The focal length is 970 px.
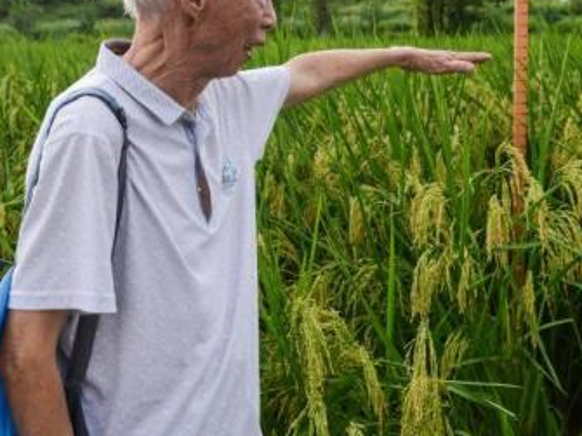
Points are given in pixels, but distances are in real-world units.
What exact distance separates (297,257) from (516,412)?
3.05 ft

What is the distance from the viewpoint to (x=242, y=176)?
2.30m

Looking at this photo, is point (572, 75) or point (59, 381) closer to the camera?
point (59, 381)

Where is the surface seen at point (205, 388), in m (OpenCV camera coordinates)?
(-0.18, 0.35, 2.05)

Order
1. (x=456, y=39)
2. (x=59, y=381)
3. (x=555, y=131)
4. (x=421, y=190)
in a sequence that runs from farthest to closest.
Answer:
(x=456, y=39) > (x=555, y=131) > (x=421, y=190) > (x=59, y=381)

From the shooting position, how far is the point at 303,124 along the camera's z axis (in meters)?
4.20

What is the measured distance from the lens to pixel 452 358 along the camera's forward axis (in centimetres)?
262

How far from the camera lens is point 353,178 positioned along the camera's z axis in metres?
3.34

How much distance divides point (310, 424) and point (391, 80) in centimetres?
190

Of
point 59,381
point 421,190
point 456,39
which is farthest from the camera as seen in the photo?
point 456,39

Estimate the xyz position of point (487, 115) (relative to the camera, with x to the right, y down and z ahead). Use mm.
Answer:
(758, -395, 3680)

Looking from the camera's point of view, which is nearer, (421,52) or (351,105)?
(421,52)

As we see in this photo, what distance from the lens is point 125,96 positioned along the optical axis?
194cm

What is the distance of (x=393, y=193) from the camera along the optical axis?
10.5 ft

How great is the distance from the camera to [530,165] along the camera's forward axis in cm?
338

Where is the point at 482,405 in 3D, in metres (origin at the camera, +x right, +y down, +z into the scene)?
(0.58, 0.56, 2.92)

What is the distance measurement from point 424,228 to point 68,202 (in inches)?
43.2

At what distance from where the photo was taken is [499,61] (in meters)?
4.64

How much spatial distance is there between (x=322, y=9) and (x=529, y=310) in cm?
3740

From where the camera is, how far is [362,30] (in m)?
6.09

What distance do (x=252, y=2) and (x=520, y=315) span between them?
4.51 ft

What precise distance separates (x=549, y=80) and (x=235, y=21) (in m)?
2.40

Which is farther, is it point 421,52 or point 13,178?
point 13,178
